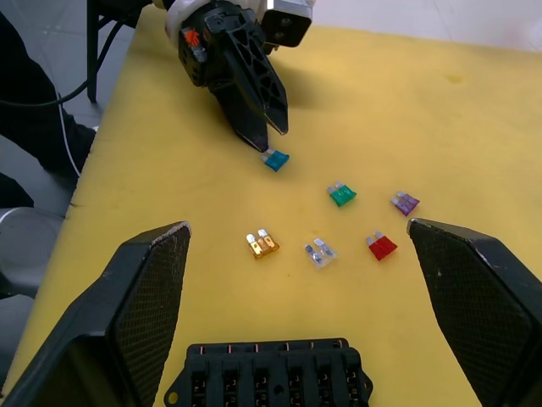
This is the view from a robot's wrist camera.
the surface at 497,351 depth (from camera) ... 6.5 cm
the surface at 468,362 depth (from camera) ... 7.4 cm
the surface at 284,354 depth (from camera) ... 17.3 cm
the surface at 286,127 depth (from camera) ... 24.5 cm
